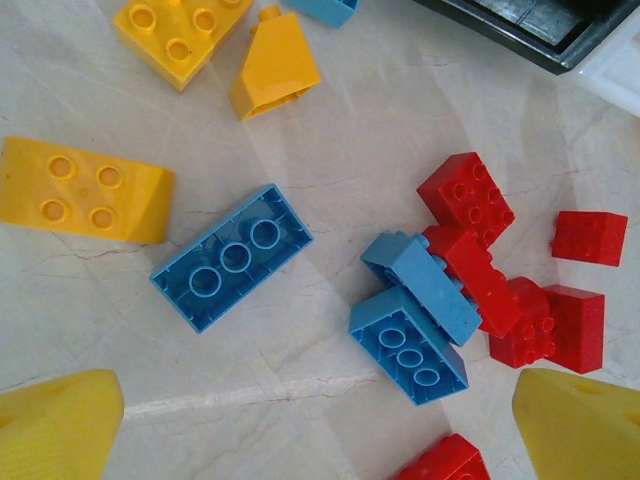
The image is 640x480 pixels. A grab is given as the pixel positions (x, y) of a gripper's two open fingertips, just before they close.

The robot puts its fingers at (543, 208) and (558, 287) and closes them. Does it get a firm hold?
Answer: No

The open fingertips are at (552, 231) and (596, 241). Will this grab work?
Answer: Yes

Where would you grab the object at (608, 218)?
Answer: [[572, 271], [580, 202]]

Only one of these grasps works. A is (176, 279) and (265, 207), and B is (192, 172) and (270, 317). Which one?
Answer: B

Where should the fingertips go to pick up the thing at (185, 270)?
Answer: [[191, 204], [265, 295]]

